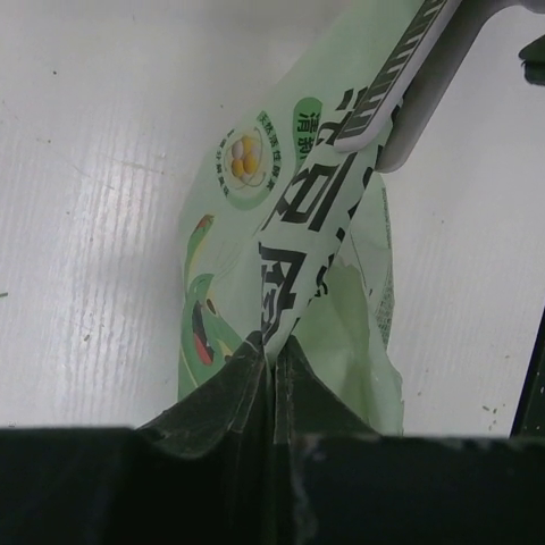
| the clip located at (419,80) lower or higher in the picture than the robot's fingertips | higher |
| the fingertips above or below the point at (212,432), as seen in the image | above |
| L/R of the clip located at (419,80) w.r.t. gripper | right |
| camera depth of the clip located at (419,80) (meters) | 0.14 |
